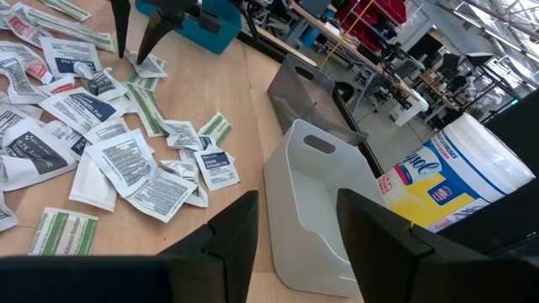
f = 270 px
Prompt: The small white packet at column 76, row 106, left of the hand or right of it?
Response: left

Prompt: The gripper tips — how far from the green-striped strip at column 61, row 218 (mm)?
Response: 187 mm

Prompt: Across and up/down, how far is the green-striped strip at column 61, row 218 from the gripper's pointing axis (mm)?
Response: left by 163 mm; down by 57 mm

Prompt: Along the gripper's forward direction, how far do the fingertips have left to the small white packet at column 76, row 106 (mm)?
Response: 158 mm

